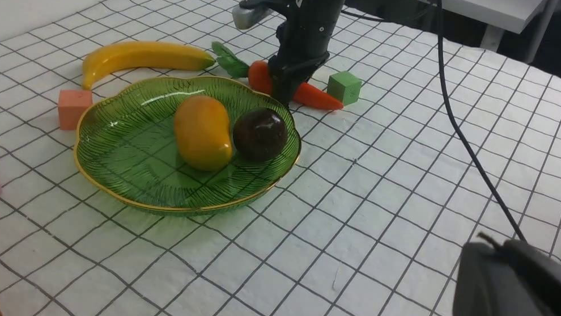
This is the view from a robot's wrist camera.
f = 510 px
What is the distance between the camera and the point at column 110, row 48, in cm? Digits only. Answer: 74.9
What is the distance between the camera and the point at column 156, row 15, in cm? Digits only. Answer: 94.3
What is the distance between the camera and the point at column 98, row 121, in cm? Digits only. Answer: 61.3
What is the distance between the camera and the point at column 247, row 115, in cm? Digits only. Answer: 59.2
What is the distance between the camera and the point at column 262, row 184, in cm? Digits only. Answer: 58.2
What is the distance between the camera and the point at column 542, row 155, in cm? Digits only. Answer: 70.5
